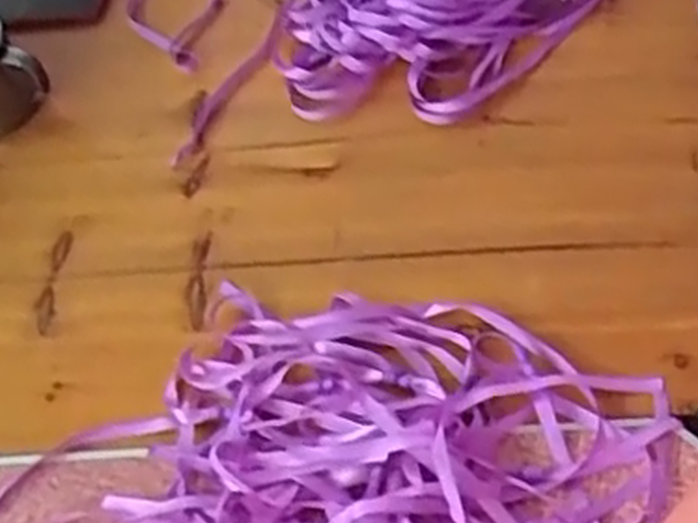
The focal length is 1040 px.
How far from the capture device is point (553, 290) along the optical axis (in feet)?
2.364

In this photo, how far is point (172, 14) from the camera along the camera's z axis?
1.033 metres

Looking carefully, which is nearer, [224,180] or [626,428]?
[626,428]

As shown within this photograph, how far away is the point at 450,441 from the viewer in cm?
65.8

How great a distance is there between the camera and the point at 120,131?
90.1cm

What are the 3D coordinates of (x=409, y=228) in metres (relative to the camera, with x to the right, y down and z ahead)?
(0.046, -0.024, 0.778)

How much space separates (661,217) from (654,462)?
188 mm

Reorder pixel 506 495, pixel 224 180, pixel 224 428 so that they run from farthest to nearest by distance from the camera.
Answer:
pixel 224 180
pixel 224 428
pixel 506 495

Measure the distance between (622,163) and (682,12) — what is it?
0.177 meters

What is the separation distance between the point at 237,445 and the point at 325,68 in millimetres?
335

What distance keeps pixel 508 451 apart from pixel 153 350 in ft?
0.886

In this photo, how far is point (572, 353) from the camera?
0.698 m

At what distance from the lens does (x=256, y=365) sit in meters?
0.730

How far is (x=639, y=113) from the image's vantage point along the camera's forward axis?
2.582 feet

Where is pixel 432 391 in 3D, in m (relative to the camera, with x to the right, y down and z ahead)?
(0.055, 0.086, 0.692)

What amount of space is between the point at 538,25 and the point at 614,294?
0.271m

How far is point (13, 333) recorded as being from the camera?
80.4 centimetres

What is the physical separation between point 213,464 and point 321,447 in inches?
2.84

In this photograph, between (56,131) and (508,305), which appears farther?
(56,131)

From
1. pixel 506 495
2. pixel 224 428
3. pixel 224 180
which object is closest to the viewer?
pixel 506 495

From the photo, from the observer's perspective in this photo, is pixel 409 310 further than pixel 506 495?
Yes

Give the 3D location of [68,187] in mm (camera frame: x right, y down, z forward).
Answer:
(-227, -60, 884)

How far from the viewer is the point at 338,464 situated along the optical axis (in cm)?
67.0
